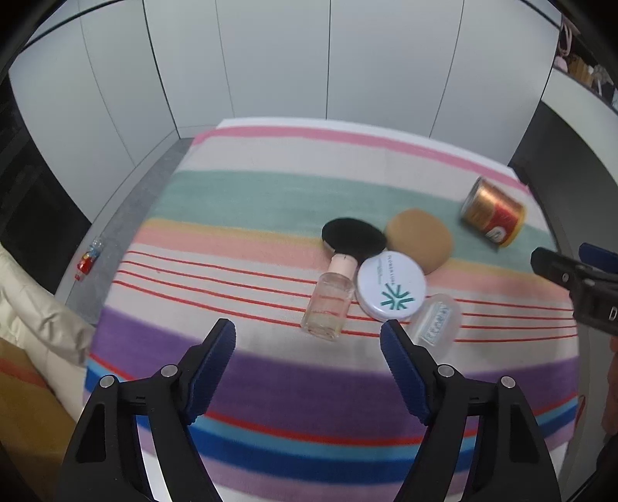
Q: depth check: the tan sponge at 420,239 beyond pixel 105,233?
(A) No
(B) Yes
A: A
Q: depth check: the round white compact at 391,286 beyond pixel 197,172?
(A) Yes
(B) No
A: B
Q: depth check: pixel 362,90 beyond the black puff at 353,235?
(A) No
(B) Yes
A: B
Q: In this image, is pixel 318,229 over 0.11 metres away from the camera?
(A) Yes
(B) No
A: A
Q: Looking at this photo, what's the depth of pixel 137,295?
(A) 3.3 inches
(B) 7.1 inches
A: B
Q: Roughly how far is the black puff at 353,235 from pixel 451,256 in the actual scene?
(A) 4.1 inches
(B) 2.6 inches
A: A
